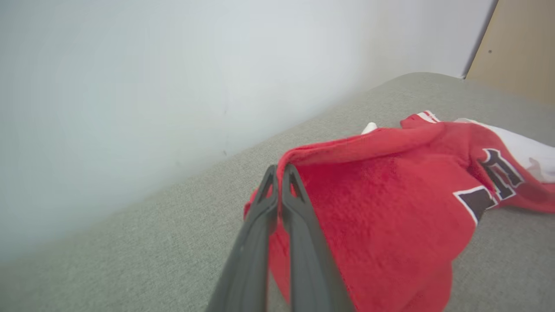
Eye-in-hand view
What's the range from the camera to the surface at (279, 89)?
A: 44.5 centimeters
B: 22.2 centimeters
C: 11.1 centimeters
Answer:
A
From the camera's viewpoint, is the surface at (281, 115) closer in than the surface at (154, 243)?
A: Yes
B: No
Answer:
B
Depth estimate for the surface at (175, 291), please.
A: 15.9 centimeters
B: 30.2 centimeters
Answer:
A
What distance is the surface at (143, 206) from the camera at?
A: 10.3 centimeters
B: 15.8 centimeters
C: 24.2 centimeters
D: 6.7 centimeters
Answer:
C
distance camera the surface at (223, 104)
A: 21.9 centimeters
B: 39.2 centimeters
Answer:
B
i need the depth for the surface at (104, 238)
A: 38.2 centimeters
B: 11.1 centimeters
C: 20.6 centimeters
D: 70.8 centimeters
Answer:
C
